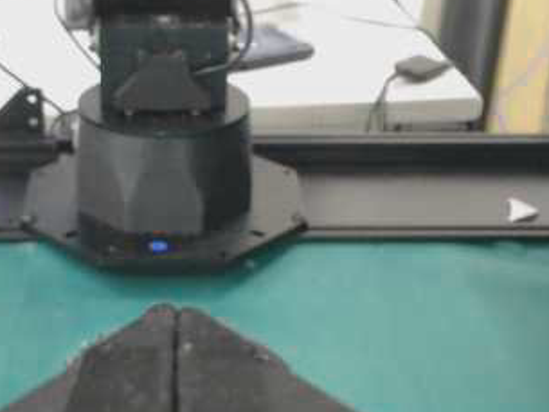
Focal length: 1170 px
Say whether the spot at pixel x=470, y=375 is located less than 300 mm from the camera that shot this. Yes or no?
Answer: no
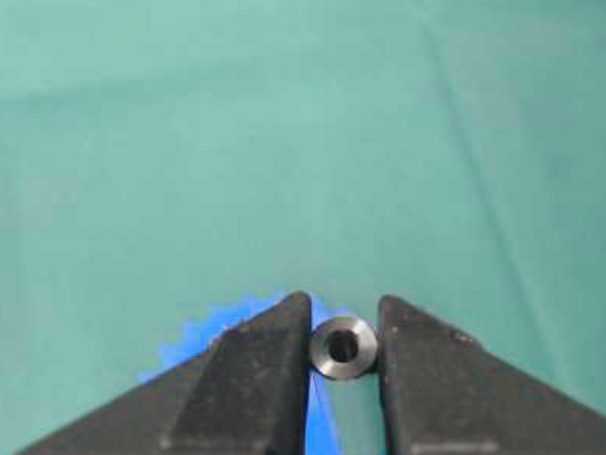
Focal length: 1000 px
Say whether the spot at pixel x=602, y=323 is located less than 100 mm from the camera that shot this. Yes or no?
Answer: no
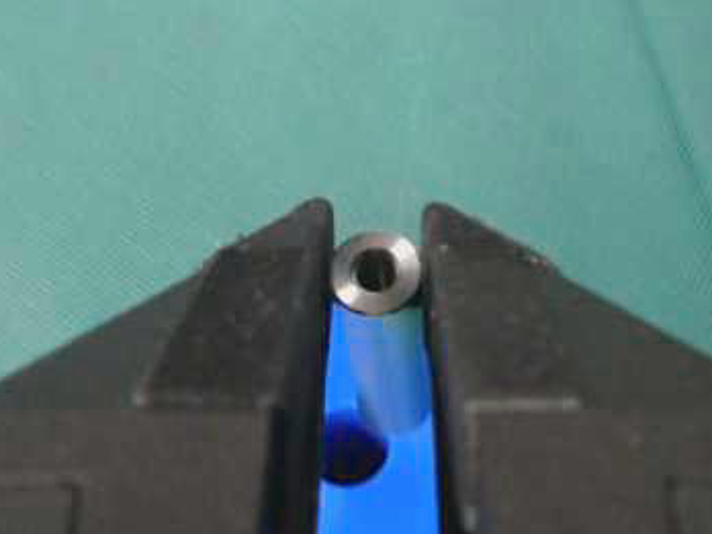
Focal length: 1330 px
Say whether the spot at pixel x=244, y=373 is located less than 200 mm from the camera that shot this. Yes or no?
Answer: yes
